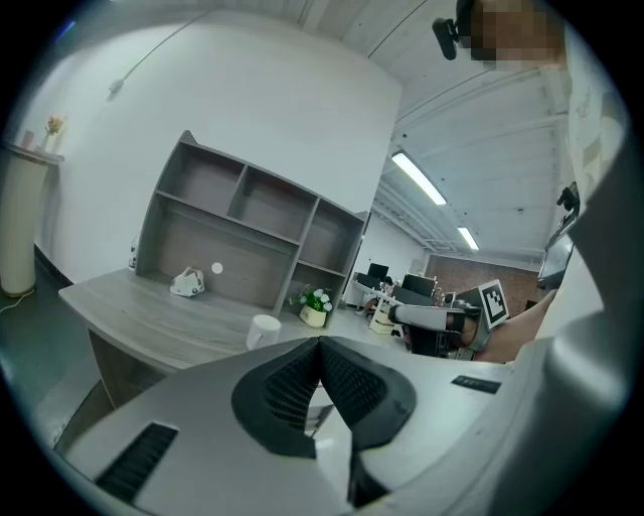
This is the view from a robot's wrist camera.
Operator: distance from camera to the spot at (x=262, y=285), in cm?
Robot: I'd say 69.6 centimeters.
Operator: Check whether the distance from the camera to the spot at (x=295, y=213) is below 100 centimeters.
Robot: yes
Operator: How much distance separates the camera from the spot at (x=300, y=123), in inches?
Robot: 25.5 inches from the camera.
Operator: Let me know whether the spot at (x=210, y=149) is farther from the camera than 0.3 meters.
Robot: yes
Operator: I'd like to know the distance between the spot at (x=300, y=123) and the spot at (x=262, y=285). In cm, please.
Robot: They're about 87.4 centimeters apart.
